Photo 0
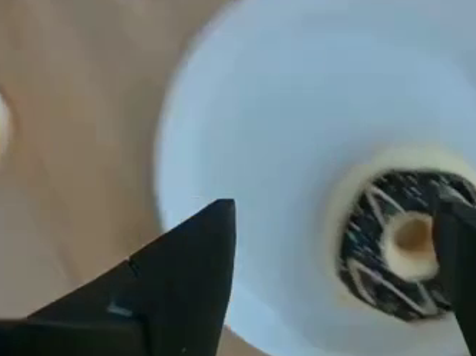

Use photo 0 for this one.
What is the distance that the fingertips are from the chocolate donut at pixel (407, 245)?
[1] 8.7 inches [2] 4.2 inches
2
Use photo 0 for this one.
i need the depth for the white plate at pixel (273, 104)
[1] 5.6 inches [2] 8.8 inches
2
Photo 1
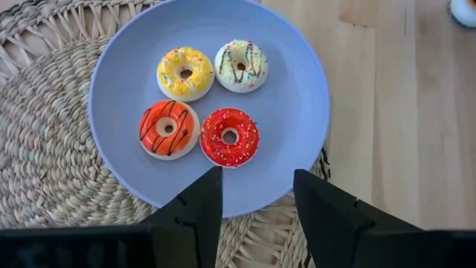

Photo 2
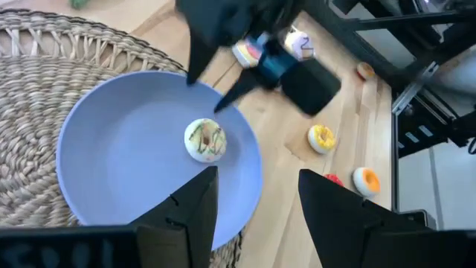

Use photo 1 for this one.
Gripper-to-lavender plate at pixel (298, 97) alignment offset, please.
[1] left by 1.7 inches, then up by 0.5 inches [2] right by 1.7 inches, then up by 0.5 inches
2
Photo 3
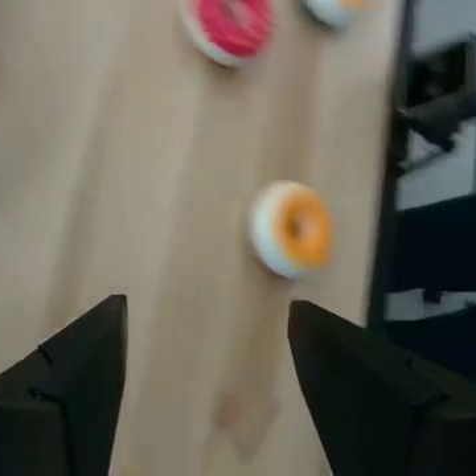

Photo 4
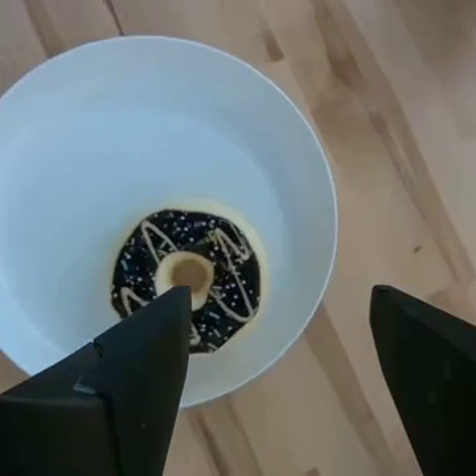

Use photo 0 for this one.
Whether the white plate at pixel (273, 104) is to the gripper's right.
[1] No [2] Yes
1
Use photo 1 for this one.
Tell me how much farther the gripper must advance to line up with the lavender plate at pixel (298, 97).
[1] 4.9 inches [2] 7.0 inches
1
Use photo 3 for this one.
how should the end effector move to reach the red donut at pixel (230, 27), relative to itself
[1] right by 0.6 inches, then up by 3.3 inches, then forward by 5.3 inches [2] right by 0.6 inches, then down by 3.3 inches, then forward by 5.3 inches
1
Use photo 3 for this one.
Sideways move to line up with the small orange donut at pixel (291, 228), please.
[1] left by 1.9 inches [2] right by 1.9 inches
2
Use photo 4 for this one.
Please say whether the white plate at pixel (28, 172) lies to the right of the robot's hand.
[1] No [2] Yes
1
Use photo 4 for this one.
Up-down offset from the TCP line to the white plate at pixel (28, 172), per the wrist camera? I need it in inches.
up by 0.3 inches
